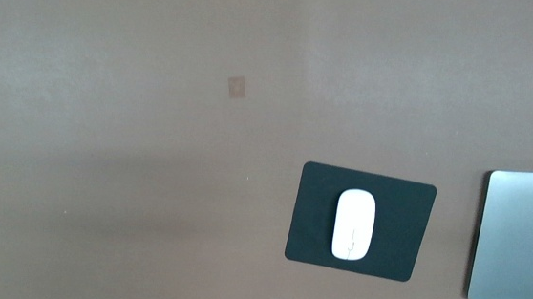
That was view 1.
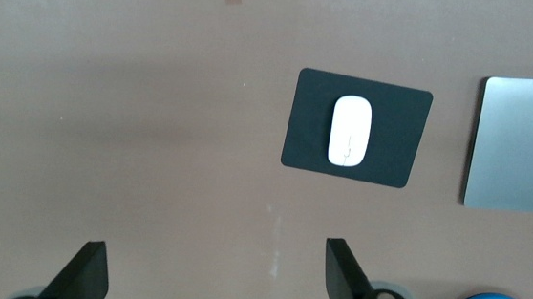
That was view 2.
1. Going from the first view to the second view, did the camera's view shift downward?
Yes
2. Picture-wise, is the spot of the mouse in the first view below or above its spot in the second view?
Below
